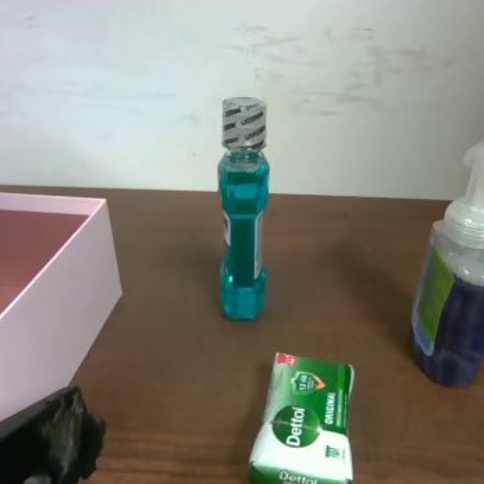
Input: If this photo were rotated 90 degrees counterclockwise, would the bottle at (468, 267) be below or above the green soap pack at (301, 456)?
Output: Above
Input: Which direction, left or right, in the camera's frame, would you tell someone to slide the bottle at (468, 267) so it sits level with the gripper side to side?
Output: Left
